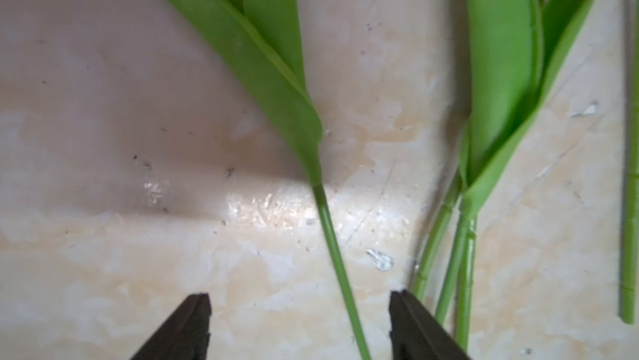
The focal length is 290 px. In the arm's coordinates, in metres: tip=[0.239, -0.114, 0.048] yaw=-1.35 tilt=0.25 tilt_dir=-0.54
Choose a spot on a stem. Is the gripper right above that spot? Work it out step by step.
Stem: pixel (321, 199)
Spot straight below the gripper: (283, 237)
Error right in the image ≈ 0.017 m
Error up in the image ≈ 0.018 m
Image right, in the arm's axes = (cos(yaw), sin(yaw)) = (cos(-1.35), sin(-1.35)) = (0.219, -0.976)
Image up, in the arm's axes = (-sin(yaw), cos(yaw)) = (0.976, 0.219)
Move = error right * image right + error up * image up = 0.017 * (0.219, -0.976) + 0.018 * (0.976, 0.219) = (0.021, -0.013) m
New position = tip + move = (0.239, -0.114) + (0.021, -0.013) = (0.260, -0.127) m
Distance to move = sqrt(0.021^2 + (-0.013)^2) = 0.025 m
Lined up (within 0.02 m)? 0.025 >= 0.02, so no
